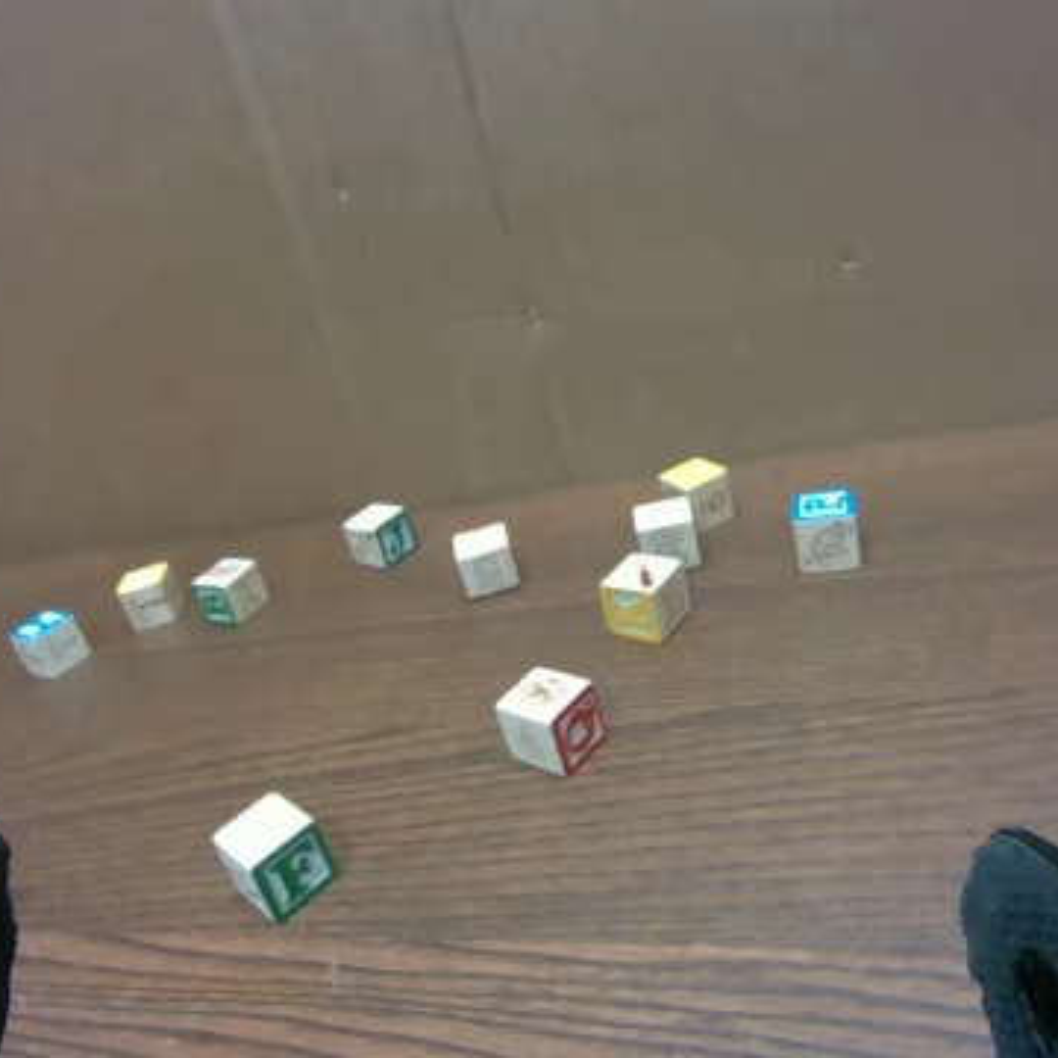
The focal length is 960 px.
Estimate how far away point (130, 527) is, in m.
0.781
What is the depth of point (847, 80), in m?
0.496
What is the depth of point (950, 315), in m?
0.542
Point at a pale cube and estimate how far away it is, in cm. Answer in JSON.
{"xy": [274, 850], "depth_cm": 34.7}
